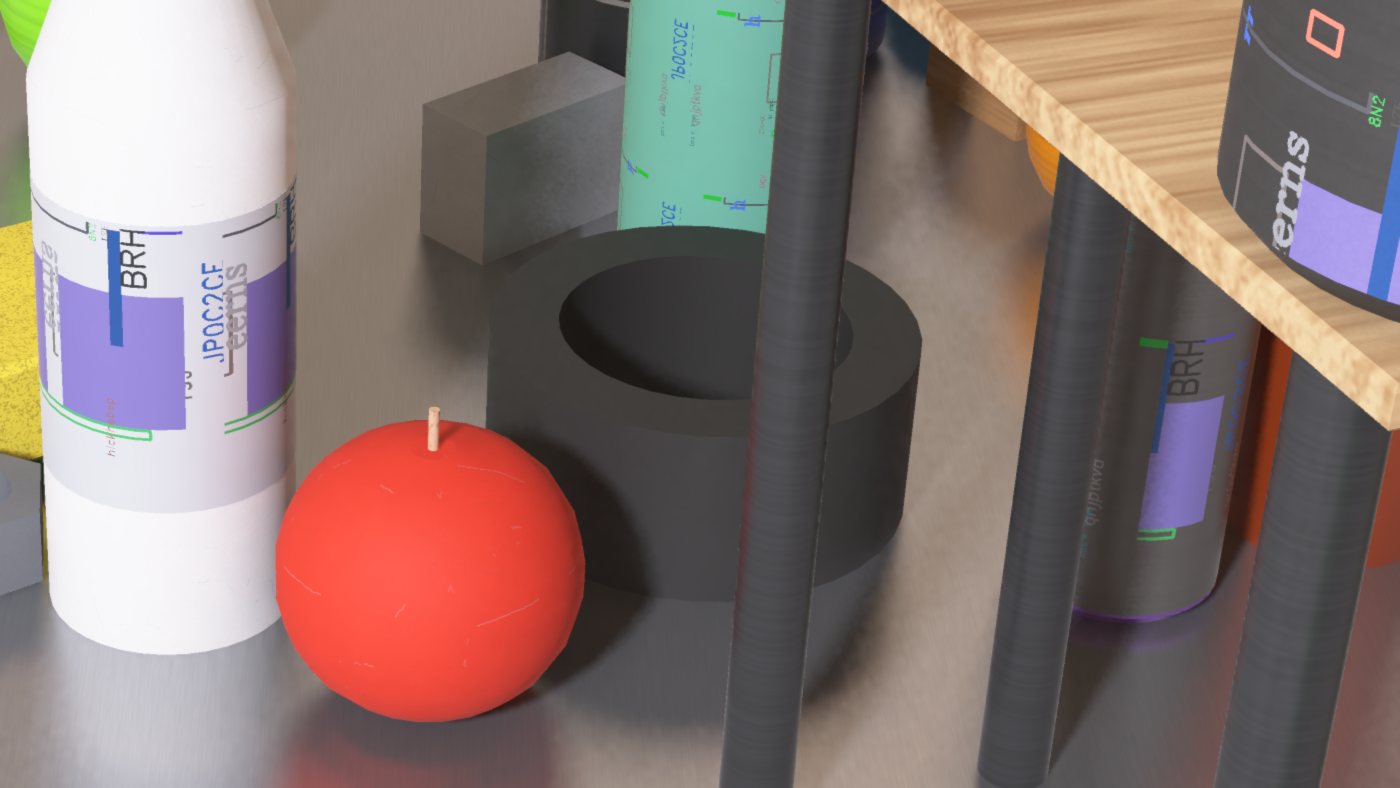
[request] What's the distance from my viewpoint to the block at column 522, row 157?
[A] 21.6cm
[B] 193.7cm
[C] 44.8cm
[D] 93.2cm
[reply] D
[request] Tell me how far into the scene the surface at column 151, row 114 sits, measured from the camera.
[A] 40.4cm
[B] 117.1cm
[C] 68.7cm
[reply] C
[request] How far is the surface at column 1297, row 503 from me, looking through this camera?
[A] 212.6cm
[B] 78.5cm
[C] 47.7cm
[D] 129.2cm
[reply] C
[request] Depth estimate for the surface at column 1068, row 58, please.
[A] 53.9cm
[B] 29.5cm
[C] 98.5cm
[reply] A
